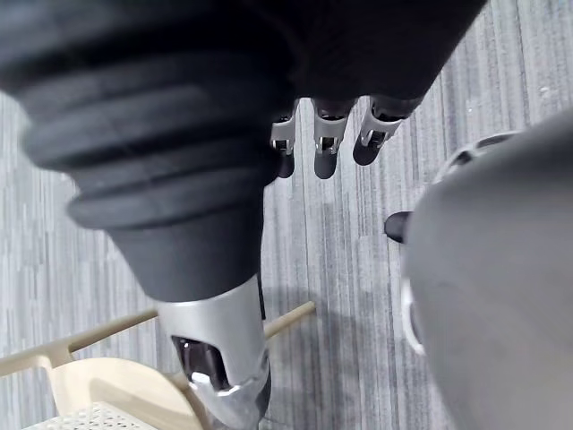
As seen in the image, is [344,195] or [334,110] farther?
[344,195]

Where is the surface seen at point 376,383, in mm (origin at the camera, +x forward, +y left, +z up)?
(611, -218, -361)

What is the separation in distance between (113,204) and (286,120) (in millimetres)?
91

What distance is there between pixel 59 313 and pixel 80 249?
0.384 metres

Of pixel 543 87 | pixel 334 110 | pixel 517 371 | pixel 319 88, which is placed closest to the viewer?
pixel 517 371

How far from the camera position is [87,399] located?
15.21 inches

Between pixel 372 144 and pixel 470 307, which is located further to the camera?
pixel 372 144

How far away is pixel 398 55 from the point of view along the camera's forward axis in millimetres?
65

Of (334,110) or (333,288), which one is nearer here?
(334,110)

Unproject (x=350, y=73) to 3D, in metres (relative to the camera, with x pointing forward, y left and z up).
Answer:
(0.071, -0.018, 0.040)

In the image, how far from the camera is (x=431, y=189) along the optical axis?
0.082 m

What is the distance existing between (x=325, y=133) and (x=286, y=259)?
2.028 feet

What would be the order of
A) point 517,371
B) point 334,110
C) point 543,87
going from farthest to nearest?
point 543,87 → point 334,110 → point 517,371

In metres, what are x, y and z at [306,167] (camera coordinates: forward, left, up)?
(0.726, -0.071, 0.153)

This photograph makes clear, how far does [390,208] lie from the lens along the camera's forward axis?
61.5cm

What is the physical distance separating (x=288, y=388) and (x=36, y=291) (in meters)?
1.616

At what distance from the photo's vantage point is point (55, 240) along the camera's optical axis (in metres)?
1.425

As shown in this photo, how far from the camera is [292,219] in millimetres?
740

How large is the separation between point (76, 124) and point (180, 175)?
1.7 cm

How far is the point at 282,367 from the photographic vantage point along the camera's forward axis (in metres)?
0.731

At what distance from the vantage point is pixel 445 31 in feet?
0.198

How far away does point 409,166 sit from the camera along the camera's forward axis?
598 mm
